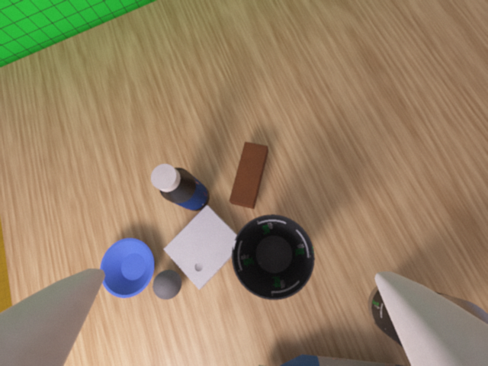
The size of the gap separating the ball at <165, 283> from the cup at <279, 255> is 10 cm.
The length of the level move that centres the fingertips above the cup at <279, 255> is 1 cm.
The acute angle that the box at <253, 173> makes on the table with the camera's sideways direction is 76°.
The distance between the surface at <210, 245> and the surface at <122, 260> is 14 cm.
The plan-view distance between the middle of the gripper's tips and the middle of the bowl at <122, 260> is 20 cm.
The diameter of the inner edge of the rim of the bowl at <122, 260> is 8 cm.
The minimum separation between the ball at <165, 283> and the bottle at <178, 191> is 9 cm.
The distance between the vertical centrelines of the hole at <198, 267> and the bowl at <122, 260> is 11 cm.
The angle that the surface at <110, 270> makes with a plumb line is 45°.
